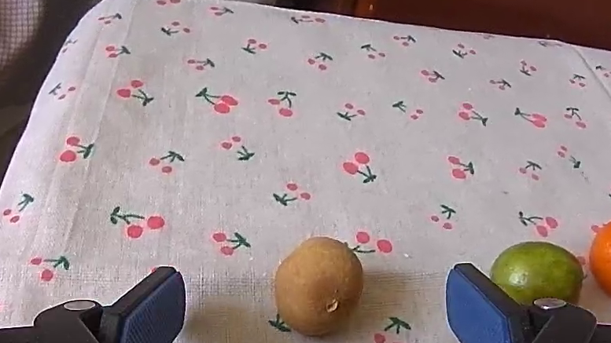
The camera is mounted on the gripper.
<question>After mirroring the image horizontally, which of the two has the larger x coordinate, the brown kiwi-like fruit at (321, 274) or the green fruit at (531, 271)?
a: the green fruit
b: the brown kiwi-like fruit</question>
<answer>b</answer>
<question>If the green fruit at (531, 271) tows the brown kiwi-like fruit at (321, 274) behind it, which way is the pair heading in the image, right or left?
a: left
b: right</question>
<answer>b</answer>
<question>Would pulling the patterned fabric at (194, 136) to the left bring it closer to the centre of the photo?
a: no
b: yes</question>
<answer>a</answer>
